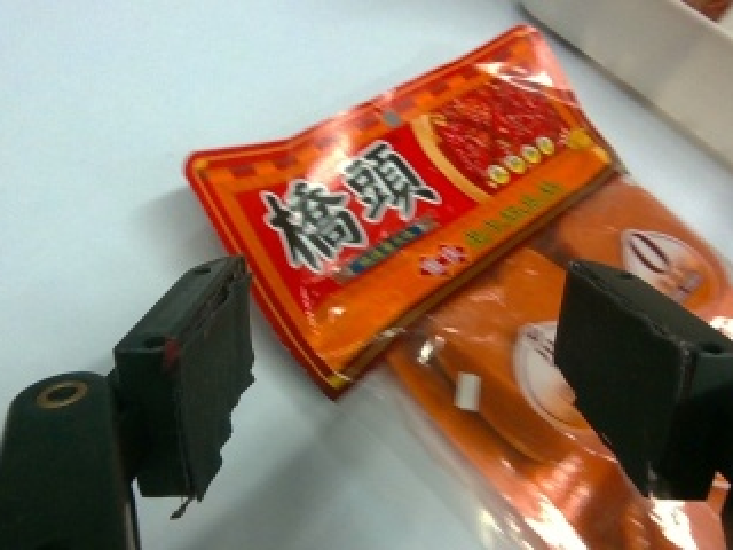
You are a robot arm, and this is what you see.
From the camera's point of view, which is nearer: point [369, 381] or point [475, 120]?
Answer: Point [369, 381]
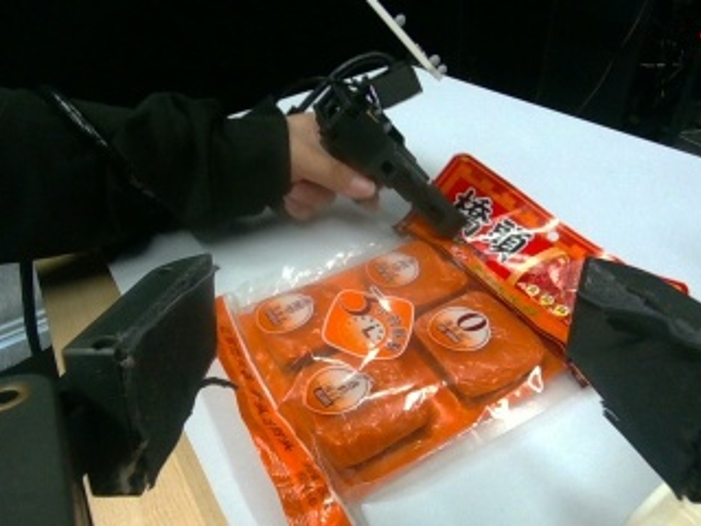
From the camera's point of view, which is nearer: point [544, 27] or point [69, 196]?
Answer: Point [69, 196]
